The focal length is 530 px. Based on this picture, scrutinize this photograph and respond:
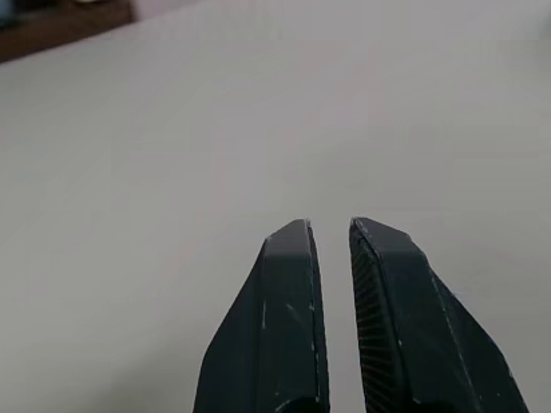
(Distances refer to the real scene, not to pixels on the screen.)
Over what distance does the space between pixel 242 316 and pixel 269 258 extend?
1.1 cm

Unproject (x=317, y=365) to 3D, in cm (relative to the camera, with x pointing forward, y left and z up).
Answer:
(6.2, -0.5, -1.9)

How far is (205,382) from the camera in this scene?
0.064 metres

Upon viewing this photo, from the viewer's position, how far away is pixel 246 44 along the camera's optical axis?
360 mm

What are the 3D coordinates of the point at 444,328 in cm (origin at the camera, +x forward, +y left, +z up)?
(6.7, -2.1, -1.5)

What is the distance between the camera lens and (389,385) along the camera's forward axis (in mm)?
65

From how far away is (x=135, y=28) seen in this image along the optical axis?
0.405 m

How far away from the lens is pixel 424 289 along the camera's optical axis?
0.072 m

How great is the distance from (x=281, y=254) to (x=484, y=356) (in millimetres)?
31

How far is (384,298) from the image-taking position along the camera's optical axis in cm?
7.1

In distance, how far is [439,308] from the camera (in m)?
0.069

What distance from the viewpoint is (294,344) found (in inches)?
2.53

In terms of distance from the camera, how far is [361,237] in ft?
0.285

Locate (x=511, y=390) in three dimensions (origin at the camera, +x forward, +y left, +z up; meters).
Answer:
(0.062, -0.028, -0.022)

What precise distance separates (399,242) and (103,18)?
0.381 m

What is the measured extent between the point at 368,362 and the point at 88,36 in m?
0.388
